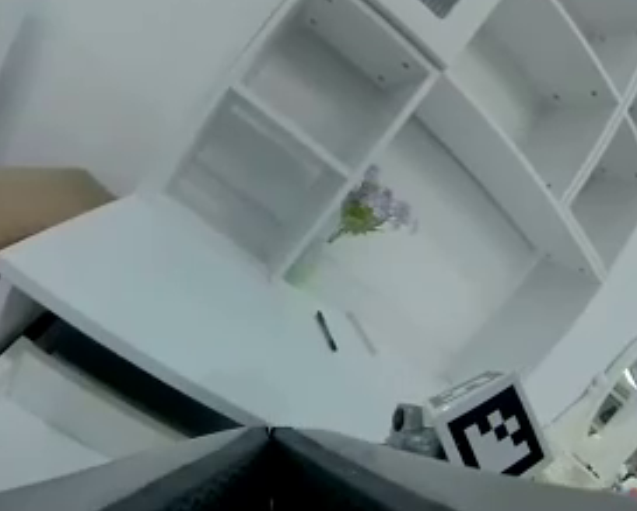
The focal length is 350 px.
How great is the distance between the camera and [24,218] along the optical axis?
39.6cm

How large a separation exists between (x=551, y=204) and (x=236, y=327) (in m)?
0.741

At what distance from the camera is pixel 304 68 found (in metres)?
0.784

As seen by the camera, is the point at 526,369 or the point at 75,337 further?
the point at 526,369

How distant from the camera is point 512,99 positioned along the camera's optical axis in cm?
91.1

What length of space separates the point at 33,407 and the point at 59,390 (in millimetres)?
50

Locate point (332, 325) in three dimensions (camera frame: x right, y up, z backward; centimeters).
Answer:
(3.2, -15.3, -76.3)

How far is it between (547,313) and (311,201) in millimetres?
760

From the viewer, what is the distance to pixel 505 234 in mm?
1034

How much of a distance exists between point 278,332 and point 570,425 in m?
1.657

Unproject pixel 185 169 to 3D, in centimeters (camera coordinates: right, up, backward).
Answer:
(-30.2, 20.1, -75.6)

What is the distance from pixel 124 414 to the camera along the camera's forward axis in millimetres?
328

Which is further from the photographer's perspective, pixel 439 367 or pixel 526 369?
pixel 439 367

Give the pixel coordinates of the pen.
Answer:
[323, 327]

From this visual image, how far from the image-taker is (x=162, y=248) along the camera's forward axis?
45.7 centimetres

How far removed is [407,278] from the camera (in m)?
1.002

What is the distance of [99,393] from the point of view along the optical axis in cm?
32.1

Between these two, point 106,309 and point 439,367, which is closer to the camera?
point 106,309
